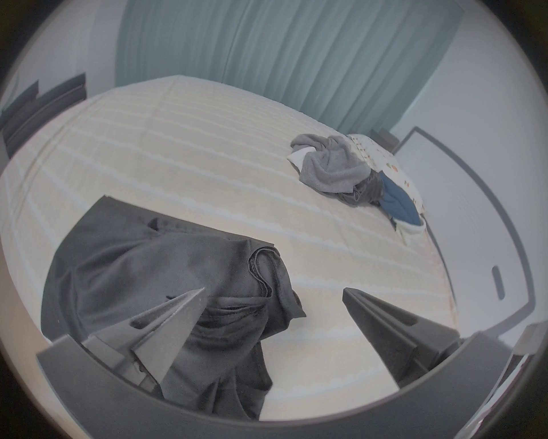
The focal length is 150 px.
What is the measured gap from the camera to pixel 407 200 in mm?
386

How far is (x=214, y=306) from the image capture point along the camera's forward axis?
0.131 m

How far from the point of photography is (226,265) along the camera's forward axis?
0.526 feet

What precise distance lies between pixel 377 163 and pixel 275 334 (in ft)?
2.944

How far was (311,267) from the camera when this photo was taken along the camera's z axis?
22.8cm

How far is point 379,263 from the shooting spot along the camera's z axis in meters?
0.298

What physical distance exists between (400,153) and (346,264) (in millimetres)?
1328

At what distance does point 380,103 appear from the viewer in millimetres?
988

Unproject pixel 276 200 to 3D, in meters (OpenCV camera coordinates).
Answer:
(0.006, -0.038, 0.285)

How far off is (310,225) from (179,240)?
22.1cm

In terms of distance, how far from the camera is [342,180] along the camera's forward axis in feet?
1.115

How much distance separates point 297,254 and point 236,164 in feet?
0.732

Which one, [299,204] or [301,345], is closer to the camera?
[301,345]

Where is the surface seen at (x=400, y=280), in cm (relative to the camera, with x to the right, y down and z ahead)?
(33.5, 16.0, 29.5)

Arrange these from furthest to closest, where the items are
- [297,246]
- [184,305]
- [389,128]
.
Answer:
[389,128]
[297,246]
[184,305]

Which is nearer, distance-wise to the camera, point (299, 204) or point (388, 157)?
point (299, 204)

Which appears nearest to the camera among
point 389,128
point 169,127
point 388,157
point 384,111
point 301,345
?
point 301,345

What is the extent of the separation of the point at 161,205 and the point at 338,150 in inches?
16.23

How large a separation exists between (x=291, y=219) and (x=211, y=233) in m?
0.142

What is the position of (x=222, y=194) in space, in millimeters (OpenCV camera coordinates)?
(-87, -43, 244)

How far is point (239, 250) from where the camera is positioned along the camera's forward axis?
0.176 meters

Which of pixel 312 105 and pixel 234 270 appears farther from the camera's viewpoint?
pixel 312 105

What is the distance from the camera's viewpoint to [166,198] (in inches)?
7.84
